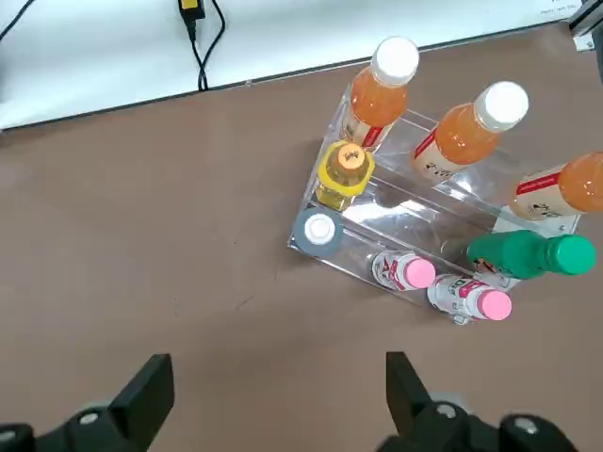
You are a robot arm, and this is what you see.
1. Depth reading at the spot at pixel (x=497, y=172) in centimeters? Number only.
49.5
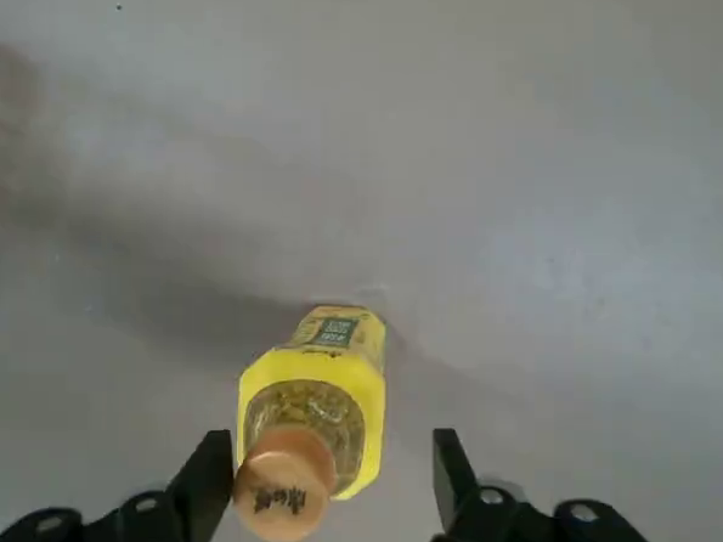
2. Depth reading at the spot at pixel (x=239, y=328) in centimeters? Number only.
35.2
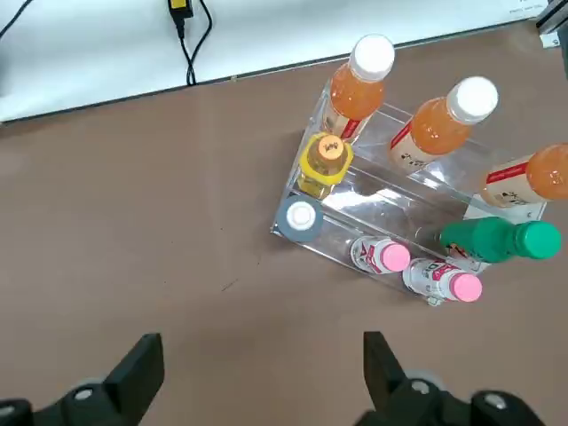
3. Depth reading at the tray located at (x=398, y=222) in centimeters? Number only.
66.0
